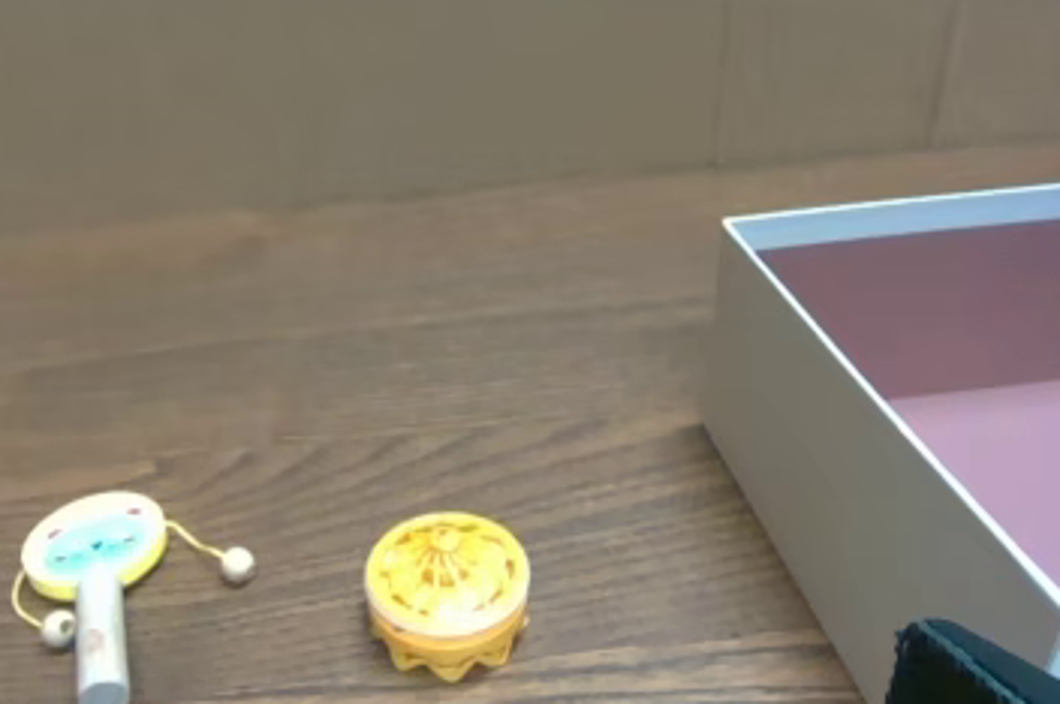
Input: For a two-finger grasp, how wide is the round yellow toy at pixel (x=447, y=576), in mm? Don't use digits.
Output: forty-eight millimetres
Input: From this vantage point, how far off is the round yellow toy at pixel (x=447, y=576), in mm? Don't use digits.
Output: three hundred five millimetres
